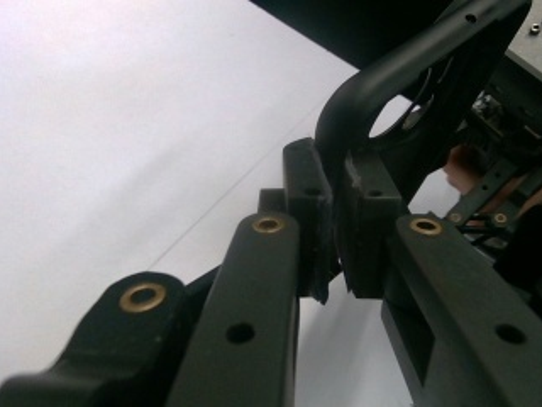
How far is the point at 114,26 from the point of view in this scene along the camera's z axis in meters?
0.412

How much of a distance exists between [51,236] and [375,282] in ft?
0.746

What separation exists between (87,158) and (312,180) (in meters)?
0.253

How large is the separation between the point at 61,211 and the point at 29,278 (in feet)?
0.168

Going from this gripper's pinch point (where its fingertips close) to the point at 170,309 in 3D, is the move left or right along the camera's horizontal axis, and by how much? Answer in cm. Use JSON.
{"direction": "left", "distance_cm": 3.0}

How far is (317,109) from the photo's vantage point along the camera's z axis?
434 mm

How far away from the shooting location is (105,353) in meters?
0.055

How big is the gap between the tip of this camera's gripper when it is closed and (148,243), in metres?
0.187

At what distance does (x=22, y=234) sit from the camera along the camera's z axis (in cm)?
24.2

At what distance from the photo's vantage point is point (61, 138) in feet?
0.978

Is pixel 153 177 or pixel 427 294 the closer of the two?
pixel 427 294

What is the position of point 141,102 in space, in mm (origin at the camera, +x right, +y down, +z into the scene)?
(-119, -93, 350)

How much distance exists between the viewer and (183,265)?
26.0 cm

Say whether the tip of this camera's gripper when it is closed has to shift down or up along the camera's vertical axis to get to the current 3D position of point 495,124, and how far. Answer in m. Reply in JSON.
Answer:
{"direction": "up", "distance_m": 0.041}

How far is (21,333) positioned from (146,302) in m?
0.190

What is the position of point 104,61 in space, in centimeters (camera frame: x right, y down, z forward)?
(-16.1, -13.8, 37.0)

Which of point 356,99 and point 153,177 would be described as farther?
point 153,177

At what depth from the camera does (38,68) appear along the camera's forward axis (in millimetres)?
337

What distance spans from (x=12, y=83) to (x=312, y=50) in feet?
1.190

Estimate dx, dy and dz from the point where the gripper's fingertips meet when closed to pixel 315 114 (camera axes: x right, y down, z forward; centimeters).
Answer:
(3.9, -9.9, 31.9)

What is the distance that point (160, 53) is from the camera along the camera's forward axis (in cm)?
40.7

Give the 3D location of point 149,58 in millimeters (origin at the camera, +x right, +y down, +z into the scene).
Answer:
(-126, -152, 396)

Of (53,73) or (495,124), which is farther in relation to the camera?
(53,73)

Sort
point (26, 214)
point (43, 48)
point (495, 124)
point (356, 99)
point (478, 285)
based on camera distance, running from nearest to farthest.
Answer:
point (478, 285) → point (356, 99) → point (495, 124) → point (26, 214) → point (43, 48)

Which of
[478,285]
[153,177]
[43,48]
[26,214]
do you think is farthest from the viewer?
[43,48]

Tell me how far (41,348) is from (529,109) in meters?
0.293

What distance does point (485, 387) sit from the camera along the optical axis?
0.045 meters
